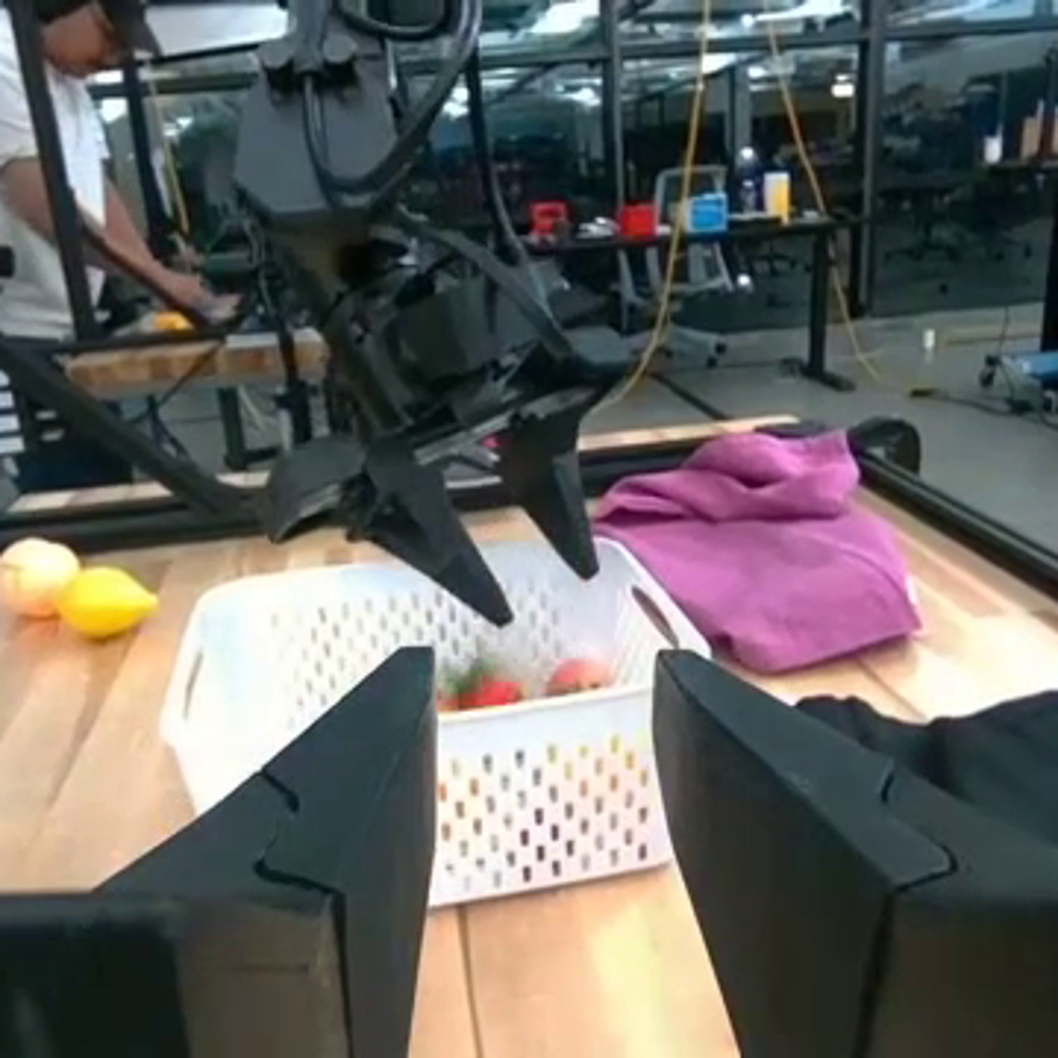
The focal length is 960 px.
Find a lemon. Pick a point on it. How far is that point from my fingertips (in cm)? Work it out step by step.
Where the fingertips would meet: pixel (570, 690), depth ~ 10.9 cm
Lemon: pixel (107, 603), depth ~ 58.7 cm
Ahead = object depth - fingertip depth = 58.7 - 10.9 = 47.8 cm
Right of the fingertips ~ -23.8 cm
Down from the fingertips ~ 2.9 cm
Total distance = sqrt(ahead**2 + right**2 + down**2) = sqrt(47.8**2 + (-23.8)**2 + 2.9**2) = 53.5 cm
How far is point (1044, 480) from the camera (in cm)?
316.6
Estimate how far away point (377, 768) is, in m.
0.076
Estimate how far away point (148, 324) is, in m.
2.003
